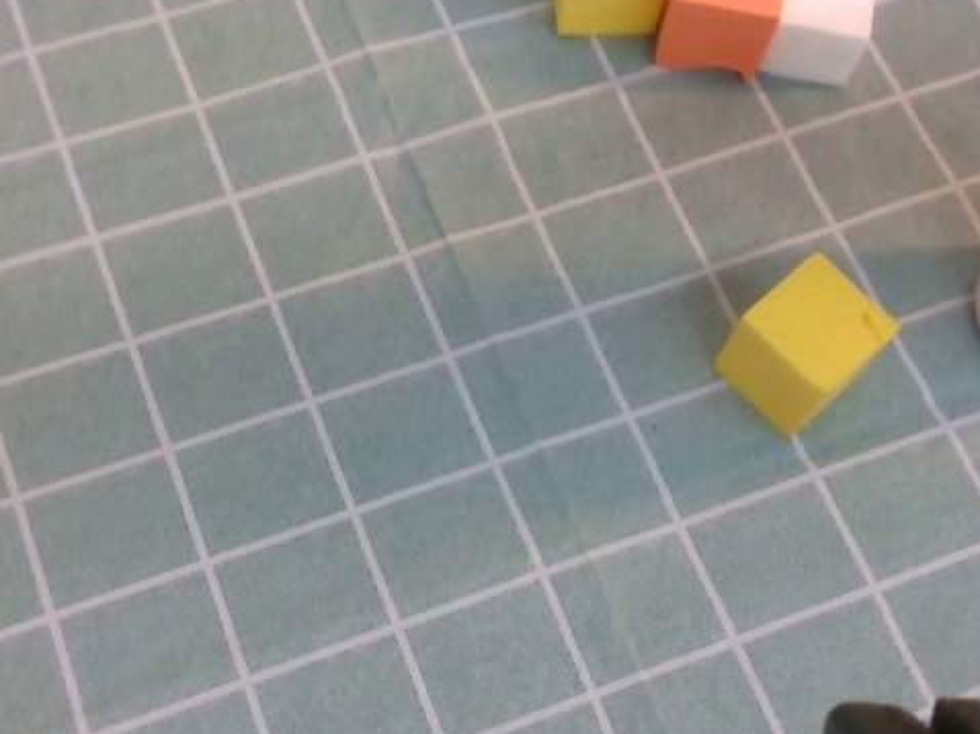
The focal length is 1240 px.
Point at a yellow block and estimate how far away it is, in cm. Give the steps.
Pixel: (814, 333)
Opposite edges: (748, 398), (858, 288)
Apparent size = √((858 - 748)² + (398 - 288)²) = 156 px
Physical size ≈ 4.7 cm
Depth = focal length × physical size / apparent size = 1240 × 4.7 / 156 = 37.4 cm
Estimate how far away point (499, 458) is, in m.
0.398
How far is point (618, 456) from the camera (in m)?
0.400
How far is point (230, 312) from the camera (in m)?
0.416
